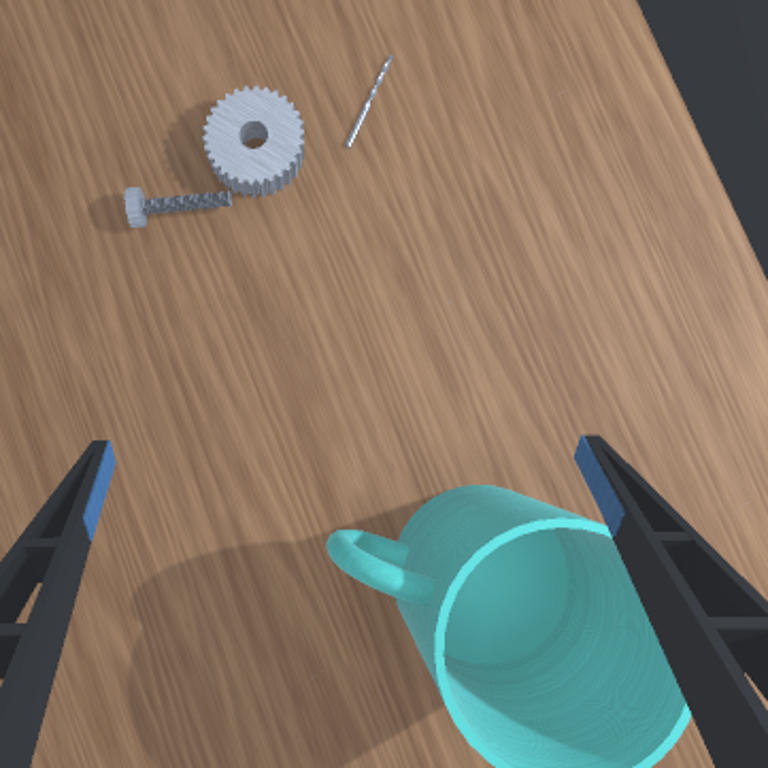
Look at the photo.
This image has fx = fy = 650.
The gap between the jaw tips and the gear is about 22.2 cm.
The gap between the jaw tips and the drill bit is about 24.1 cm.
The gap between the jaw tips and the mug is about 22.0 cm.
The gap between the jaw tips and the bolt is about 21.3 cm.
The gap between the jaw tips and the spot at pixel <98, 28> is about 29.6 cm.
